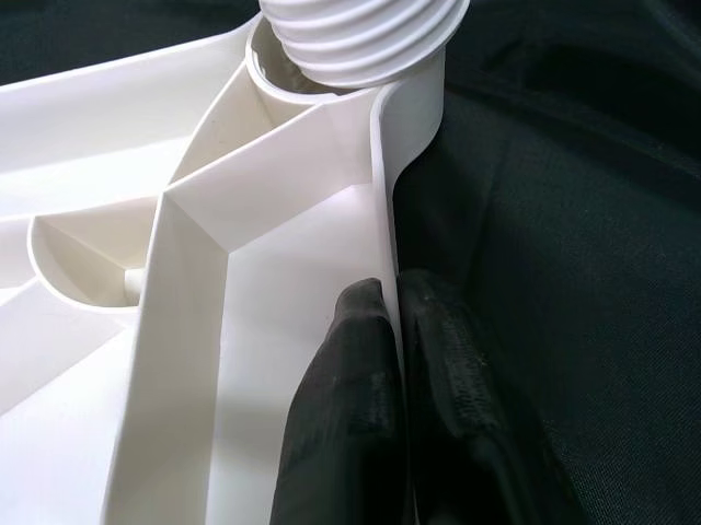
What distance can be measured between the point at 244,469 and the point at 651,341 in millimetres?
102

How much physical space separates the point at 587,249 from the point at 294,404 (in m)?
0.09

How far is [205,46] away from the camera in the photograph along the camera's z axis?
0.13 m

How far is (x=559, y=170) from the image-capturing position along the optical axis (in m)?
0.12

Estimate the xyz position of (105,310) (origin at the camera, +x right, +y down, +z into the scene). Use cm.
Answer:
(-7.1, 1.4, 12.6)

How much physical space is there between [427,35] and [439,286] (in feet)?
0.17

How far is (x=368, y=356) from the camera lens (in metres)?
0.06

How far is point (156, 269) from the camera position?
115 mm

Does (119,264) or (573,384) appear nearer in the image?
(573,384)

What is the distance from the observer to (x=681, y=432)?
9.3 cm

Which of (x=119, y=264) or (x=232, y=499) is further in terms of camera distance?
(x=119, y=264)

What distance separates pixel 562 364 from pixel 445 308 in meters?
0.05

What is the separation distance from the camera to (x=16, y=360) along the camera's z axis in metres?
0.13

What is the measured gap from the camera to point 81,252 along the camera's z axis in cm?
13.8

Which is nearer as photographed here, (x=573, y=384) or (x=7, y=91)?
(x=573, y=384)

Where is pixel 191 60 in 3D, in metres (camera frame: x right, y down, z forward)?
(-0.048, -0.059, 0.130)

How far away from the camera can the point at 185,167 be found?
13.3 centimetres

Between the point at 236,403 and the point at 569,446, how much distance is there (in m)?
0.08

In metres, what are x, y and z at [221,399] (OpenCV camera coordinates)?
(-0.037, 0.038, 0.123)

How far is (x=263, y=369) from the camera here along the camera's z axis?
0.404 ft
